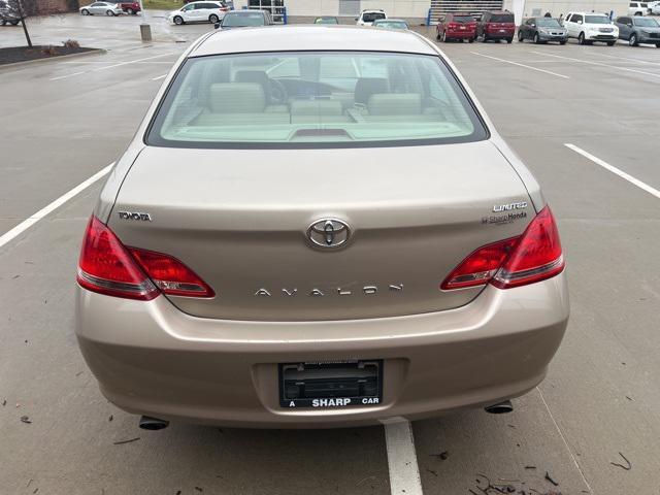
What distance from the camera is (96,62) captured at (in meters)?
22.7

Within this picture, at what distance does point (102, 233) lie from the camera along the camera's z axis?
6.89 ft

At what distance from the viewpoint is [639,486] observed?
95.2 inches

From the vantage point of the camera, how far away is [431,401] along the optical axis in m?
2.15

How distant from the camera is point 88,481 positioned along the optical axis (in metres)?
2.46

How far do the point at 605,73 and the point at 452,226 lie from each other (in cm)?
1985

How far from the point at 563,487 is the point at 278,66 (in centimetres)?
254

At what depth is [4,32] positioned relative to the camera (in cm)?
3872

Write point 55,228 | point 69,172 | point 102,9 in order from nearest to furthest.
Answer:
point 55,228, point 69,172, point 102,9

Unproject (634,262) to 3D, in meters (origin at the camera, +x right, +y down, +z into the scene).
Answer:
(2.44, 0.12, 4.62)

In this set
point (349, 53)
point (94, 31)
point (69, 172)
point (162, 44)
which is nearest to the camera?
point (349, 53)

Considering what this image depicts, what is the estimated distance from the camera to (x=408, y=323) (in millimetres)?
2082

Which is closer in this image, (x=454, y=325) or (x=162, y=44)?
(x=454, y=325)

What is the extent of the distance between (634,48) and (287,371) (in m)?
37.6

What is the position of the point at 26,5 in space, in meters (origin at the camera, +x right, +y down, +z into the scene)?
(-12.75, -10.15, 24.25)

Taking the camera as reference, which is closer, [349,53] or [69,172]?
[349,53]

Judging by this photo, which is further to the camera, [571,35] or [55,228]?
[571,35]

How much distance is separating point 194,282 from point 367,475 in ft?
3.78

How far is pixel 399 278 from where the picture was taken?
6.75ft

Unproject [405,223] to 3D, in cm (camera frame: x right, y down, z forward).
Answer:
(26, -8, 199)

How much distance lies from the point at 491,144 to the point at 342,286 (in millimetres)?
1065

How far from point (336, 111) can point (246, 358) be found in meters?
1.44

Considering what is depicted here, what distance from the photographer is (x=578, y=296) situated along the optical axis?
4.05 metres
